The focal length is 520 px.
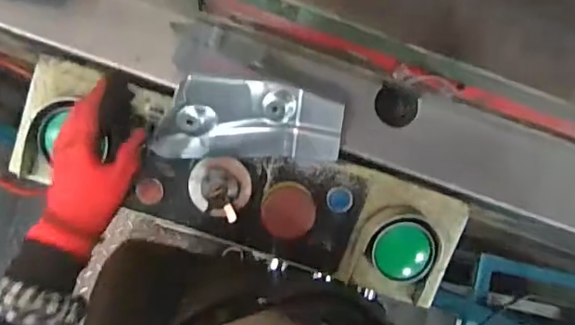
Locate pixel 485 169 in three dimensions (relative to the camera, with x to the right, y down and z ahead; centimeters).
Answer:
(23.2, 0.8, 61.3)

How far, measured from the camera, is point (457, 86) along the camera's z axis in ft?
1.691

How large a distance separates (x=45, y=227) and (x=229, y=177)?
0.195 m

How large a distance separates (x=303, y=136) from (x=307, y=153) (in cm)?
2.0

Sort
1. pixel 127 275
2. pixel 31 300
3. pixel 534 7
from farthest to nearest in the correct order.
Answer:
pixel 127 275 > pixel 534 7 > pixel 31 300

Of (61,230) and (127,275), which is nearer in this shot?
(61,230)

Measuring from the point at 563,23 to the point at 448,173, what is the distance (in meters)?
0.220

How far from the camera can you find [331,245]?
603 mm

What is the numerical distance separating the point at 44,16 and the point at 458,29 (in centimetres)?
42.0

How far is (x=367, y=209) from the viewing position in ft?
1.955

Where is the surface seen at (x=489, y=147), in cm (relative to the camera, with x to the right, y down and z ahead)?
(23.4, -1.8, 60.7)

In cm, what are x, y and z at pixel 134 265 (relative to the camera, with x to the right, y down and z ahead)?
(-24.2, 16.2, 82.4)

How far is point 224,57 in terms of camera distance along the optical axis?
58.0cm

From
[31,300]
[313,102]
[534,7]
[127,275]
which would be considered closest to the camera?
[31,300]

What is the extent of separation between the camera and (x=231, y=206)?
56.7cm

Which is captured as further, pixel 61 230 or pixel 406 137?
pixel 406 137

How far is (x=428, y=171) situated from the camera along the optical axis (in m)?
0.604

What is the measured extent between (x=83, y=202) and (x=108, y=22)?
215 mm

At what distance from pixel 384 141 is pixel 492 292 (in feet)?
1.927

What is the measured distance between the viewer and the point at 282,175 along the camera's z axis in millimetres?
585

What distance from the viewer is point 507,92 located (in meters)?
0.465

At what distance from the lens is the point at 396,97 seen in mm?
646
